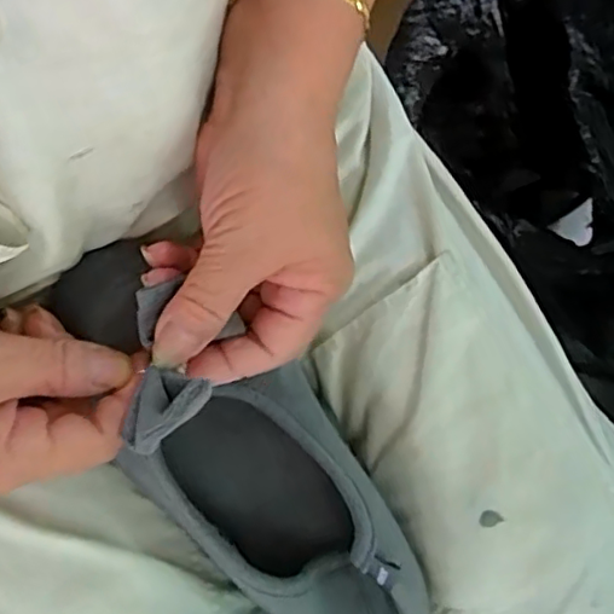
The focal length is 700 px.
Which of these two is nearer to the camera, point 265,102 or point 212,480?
point 265,102

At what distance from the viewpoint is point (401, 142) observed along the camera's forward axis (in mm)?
375

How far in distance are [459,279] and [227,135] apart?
0.482 ft

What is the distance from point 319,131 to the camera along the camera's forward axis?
10.72 inches

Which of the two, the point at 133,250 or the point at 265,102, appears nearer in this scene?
the point at 265,102

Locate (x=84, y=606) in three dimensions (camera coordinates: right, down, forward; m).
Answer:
(-0.098, 0.130, 0.308)

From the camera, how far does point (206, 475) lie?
34.3 cm

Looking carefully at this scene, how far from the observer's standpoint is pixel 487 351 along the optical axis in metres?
0.353

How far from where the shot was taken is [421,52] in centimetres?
53.5

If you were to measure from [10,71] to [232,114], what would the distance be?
0.301 ft

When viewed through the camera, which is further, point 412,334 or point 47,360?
point 412,334

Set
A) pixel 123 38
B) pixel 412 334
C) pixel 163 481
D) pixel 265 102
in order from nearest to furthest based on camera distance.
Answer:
pixel 123 38 < pixel 265 102 < pixel 163 481 < pixel 412 334

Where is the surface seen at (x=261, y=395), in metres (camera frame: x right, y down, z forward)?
(-0.021, 0.041, 0.326)

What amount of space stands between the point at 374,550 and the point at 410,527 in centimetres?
4.3

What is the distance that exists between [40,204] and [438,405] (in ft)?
0.673

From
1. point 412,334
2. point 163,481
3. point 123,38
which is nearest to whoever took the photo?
point 123,38

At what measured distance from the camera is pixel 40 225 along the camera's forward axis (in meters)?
0.268

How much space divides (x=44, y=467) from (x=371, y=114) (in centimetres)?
23.8

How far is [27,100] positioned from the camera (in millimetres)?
222

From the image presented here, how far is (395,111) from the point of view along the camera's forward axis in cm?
38.0

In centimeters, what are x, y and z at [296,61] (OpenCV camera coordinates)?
(-0.4, -9.4, 26.5)

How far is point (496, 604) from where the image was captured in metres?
0.347

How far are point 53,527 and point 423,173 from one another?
25.3cm
